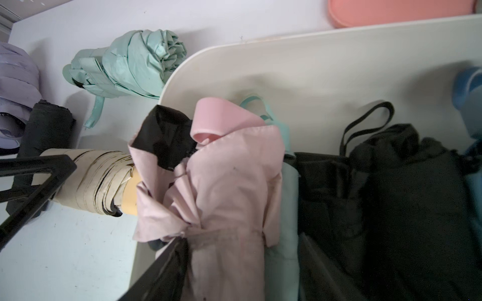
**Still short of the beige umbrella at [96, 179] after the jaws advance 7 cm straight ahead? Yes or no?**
Yes

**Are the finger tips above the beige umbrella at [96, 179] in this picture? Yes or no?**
No

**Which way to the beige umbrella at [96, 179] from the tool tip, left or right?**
Left

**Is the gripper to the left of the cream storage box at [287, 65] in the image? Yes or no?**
Yes

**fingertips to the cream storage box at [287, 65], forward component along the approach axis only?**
Around 97 mm

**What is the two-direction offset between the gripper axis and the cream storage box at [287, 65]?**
Right 37 mm, up 83 mm

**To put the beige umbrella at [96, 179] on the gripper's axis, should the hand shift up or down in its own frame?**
Down

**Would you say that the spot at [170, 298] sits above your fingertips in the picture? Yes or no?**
No

